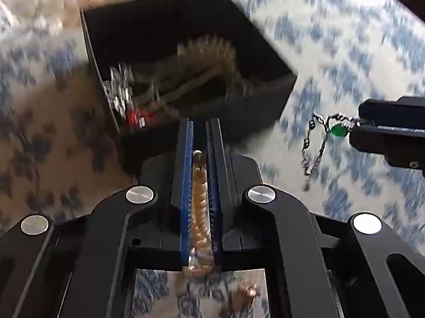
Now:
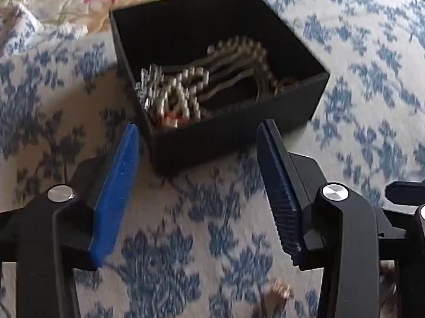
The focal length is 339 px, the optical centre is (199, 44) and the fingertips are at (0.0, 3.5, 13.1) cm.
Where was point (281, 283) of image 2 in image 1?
[248, 281]
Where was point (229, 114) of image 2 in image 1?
[197, 114]
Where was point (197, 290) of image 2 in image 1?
[165, 288]
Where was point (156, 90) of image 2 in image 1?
[125, 89]
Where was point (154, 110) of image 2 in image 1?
[124, 109]
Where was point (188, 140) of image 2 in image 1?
[155, 139]
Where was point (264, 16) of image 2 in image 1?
[234, 16]
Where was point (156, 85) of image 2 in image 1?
[125, 84]
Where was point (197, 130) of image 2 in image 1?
[165, 129]
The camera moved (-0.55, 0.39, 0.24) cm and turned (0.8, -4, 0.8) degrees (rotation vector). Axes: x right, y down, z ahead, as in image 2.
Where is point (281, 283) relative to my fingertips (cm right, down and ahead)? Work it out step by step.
Same point in image 1: (248, 281)
Lens distortion: too large to triangulate
Estimated depth ~ 16.1 cm
Right of the camera ~ 4.9 cm
Down from the camera ~ 14.3 cm
From the fingertips = (right, down, depth) - fingertips = (4.9, 14.3, 16.1) - (0.0, 3.5, 13.1) = (4.9, 10.8, 3.0) cm
Is that point where the fingertips would close? no
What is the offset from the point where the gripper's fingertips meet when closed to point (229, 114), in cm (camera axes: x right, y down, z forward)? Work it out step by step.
Same point in image 1: (197, 114)
Lens distortion: small
With the camera's turn undone = (197, 114) rotated by (-0.8, 4, -0.8) degrees = (222, 119)
Shift in x = 222 - 229 = -7 px, too small to triangulate
Estimated depth ~ 19.6 cm
Right of the camera = (x - centre x) * depth / focal length = (229 - 199) * 19.6 / 339 = 1.7 cm
Down from the camera = (y - centre y) * depth / focal length = (114 - 44) * 19.6 / 339 = 4.0 cm
From the fingertips = (right, down, depth) - fingertips = (1.7, 4.0, 19.6) - (0.0, 3.5, 13.1) = (1.7, 0.5, 6.5) cm
Is that point where the fingertips would close? no
